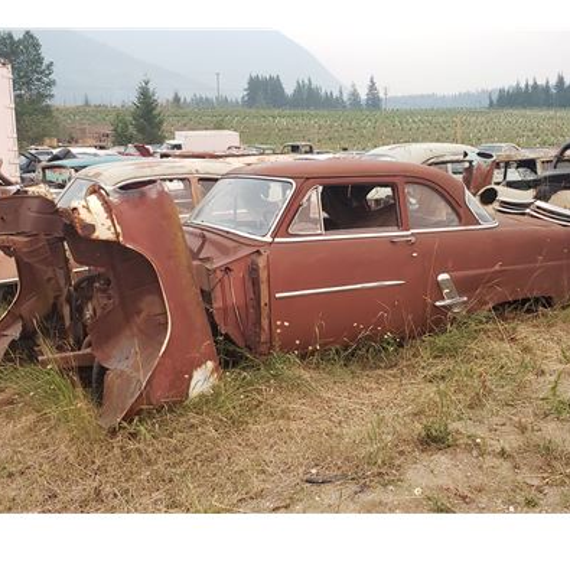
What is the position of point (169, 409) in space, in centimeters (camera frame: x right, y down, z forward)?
(-69, 74, 410)

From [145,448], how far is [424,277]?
95.4 inches

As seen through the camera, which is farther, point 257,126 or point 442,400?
point 257,126

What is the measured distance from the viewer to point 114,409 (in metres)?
4.09

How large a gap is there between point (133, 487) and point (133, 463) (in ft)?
0.64

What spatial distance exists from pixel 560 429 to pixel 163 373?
2404 millimetres

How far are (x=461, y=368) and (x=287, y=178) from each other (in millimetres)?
1863

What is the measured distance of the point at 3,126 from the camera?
15.8 metres

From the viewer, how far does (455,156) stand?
9963mm

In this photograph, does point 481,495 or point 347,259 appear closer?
point 481,495

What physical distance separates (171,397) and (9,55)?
5487 cm

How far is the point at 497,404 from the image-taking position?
4.38 meters

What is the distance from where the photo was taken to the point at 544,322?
5637mm

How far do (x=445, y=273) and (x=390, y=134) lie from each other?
56.8 meters

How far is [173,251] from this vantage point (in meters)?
4.08

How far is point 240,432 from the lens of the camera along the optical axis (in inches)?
160

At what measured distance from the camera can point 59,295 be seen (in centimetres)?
505

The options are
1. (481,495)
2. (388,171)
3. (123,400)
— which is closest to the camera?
(481,495)

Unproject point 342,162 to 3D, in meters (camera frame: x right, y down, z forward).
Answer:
(0.45, -0.95, 5.20)

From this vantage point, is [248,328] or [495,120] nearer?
[248,328]

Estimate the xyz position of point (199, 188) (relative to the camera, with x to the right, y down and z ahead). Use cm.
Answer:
(-87, -100, 701)

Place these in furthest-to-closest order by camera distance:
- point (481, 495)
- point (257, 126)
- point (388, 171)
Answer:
point (257, 126) > point (388, 171) > point (481, 495)

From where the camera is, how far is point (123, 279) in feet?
14.2
